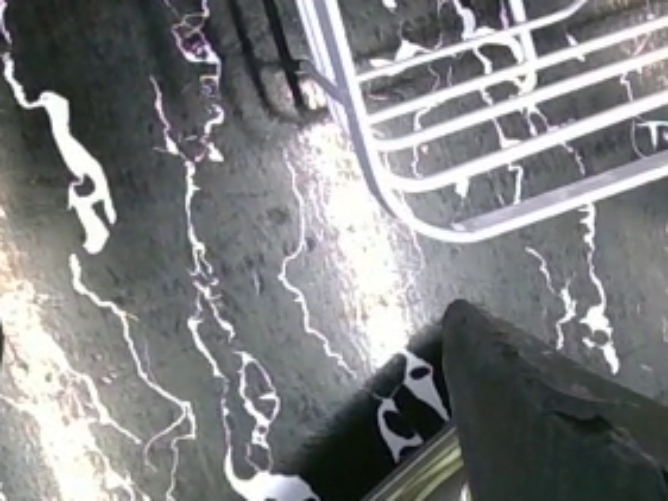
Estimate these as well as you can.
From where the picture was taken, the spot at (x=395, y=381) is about 326 millimeters away.
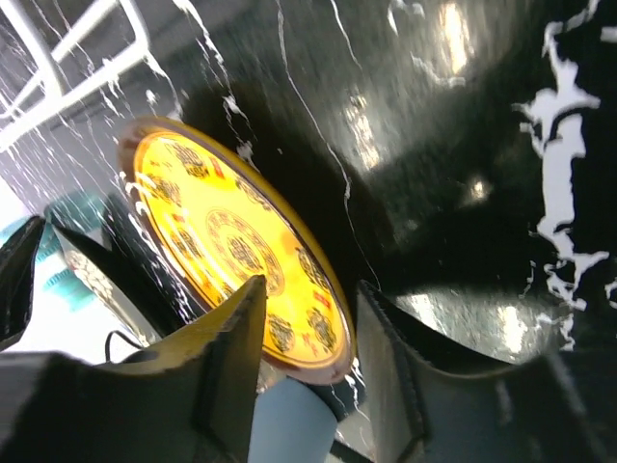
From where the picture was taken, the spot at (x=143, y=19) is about 138 millimeters away.
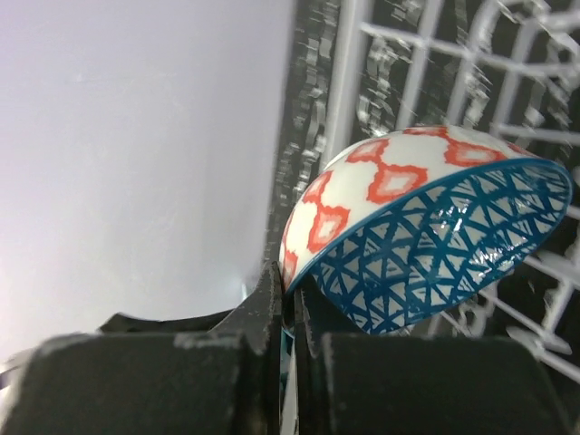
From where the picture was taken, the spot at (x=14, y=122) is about 438 millimeters away.
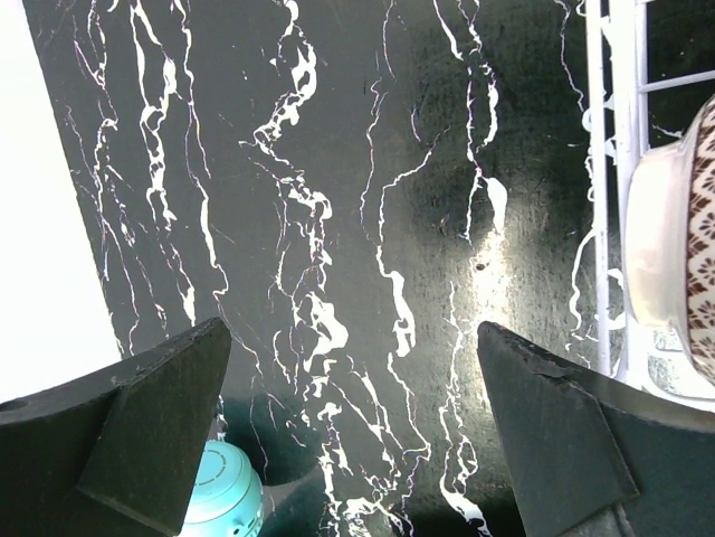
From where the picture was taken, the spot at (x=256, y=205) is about 281 millimeters away.
